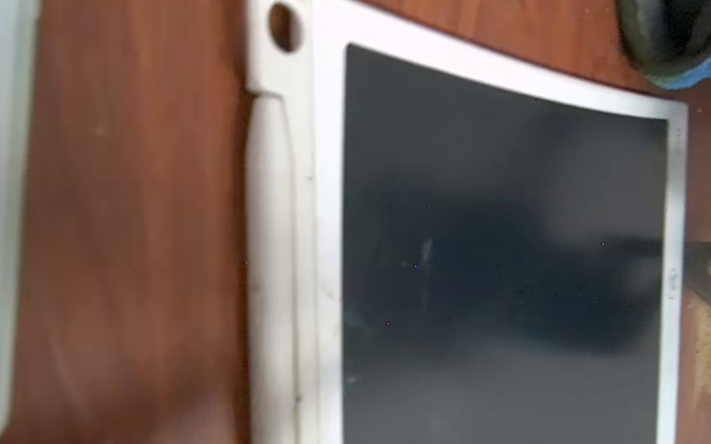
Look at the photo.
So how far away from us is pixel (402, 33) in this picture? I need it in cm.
Estimated at 13.7 cm.
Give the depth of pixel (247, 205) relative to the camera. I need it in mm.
I'd say 109 mm.
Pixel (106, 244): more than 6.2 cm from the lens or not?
yes
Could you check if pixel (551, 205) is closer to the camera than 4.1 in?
no
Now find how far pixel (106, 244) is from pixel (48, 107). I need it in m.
Around 0.019 m, point to point.
